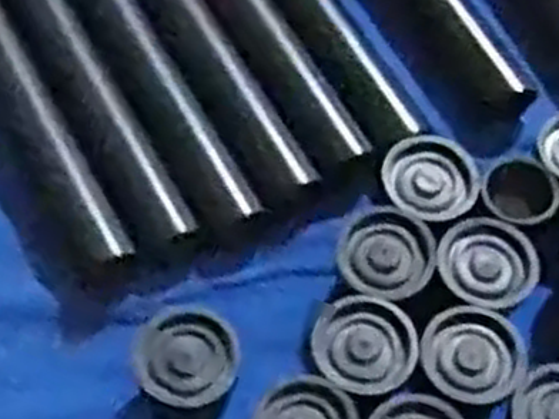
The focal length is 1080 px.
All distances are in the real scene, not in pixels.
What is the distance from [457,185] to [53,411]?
0.167 metres

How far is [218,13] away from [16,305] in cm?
15.1

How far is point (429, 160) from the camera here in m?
0.404

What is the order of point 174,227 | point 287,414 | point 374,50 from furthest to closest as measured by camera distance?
point 374,50
point 174,227
point 287,414

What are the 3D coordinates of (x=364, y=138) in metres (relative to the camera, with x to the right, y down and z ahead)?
(0.033, -0.027, 0.420)

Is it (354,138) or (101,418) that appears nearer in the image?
(101,418)

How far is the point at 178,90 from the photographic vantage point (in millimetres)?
429

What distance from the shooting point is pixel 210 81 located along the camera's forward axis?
436mm

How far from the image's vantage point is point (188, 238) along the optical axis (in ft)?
1.300

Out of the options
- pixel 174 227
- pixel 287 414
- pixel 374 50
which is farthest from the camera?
pixel 374 50

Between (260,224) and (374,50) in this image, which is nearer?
(260,224)

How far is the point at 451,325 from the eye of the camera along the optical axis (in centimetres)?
37.3

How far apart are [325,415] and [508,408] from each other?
6.2cm

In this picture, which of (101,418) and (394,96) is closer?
(101,418)

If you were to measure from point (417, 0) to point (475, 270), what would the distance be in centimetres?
14.3

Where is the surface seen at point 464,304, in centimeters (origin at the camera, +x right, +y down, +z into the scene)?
(6.5, 3.3, 37.7)

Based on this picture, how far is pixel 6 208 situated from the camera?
0.414 m

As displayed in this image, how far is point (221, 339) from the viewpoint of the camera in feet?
1.208

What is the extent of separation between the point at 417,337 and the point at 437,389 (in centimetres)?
2.0

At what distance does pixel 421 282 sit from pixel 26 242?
14.8cm

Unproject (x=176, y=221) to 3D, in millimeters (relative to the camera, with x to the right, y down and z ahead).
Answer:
(-38, 4, 397)

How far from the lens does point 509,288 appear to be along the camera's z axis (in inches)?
15.11

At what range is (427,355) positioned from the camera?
36.8 cm
